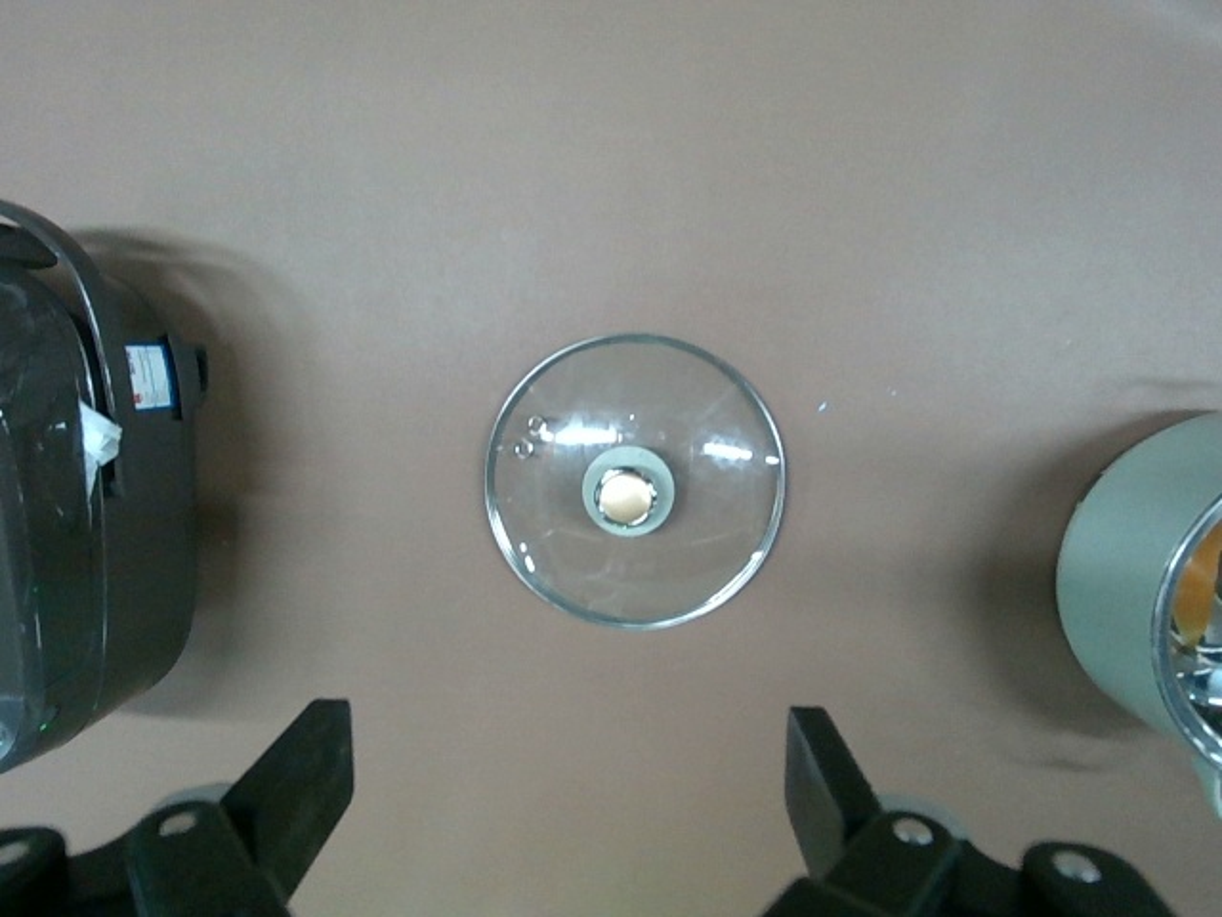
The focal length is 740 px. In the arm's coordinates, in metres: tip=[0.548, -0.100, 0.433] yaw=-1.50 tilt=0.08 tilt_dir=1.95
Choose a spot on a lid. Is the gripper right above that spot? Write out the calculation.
Lid: at (634, 478)
Spot straight below the gripper: (641, 493)
Error right in the picture ≈ -0.005 m
Error up in the picture ≈ 0.010 m
Picture right, in the arm's axes = (cos(yaw), sin(yaw)) = (cos(-1.50), sin(-1.50)) = (0.071, -0.997)
Picture up, in the arm's axes = (-sin(yaw), cos(yaw)) = (0.997, 0.071)
Move = error right × picture right + error up × picture up = -0.005 × (0.071, -0.997) + 0.010 × (0.997, 0.071) = (0.010, 0.006) m
New position = tip + move = (0.548, -0.100) + (0.010, 0.006) = (0.558, -0.094) m
Distance to move = √(0.010² + 0.006²) = 0.012 m
Lined up (within 0.02 m)? 0.012 < 0.02, so yes
